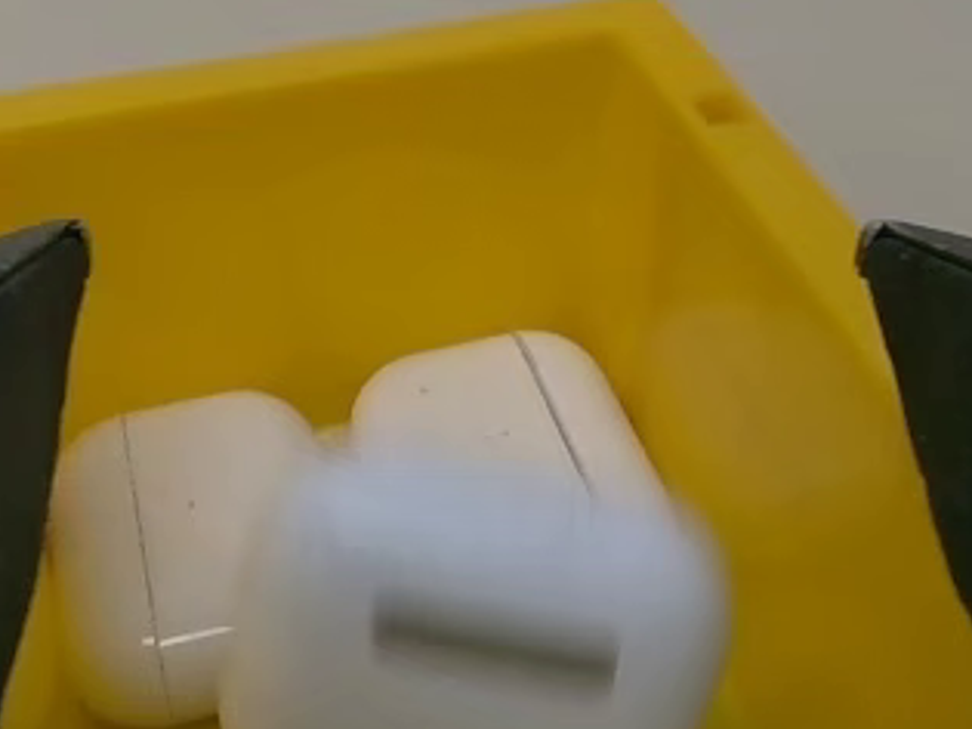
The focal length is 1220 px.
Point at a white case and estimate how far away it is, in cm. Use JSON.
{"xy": [479, 650], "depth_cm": 13.3}
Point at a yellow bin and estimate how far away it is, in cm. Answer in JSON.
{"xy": [316, 279], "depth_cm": 18.7}
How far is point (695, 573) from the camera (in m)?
0.138
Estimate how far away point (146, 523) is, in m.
0.171
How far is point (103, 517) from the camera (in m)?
0.171
